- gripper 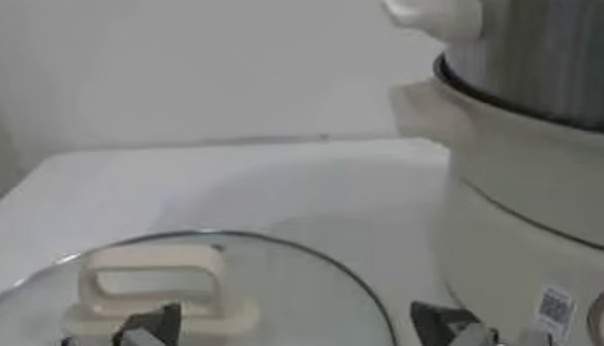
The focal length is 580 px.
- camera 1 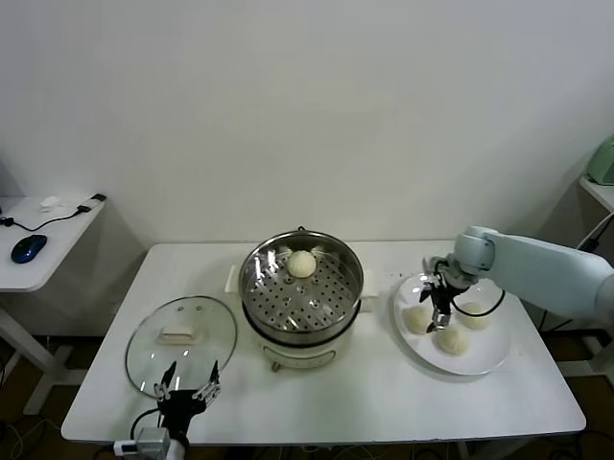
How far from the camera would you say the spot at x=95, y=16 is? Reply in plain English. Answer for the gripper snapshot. Seen from the camera, the spot at x=95, y=16 lies at a depth of 24.9 in.
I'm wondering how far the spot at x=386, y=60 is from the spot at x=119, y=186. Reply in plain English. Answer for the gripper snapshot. Going straight from the spot at x=119, y=186 to the spot at x=386, y=60 covers 12.8 in.
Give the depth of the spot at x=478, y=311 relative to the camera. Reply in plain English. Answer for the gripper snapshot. Relative to the camera, the spot at x=478, y=311 sits at a depth of 13.8 in.
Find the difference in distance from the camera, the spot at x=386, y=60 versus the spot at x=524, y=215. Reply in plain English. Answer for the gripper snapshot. The depth gap between the spot at x=524, y=215 and the farther spot at x=386, y=60 is 13.9 in.
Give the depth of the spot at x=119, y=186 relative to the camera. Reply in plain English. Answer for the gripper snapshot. The spot at x=119, y=186 sits 23.2 in from the camera.
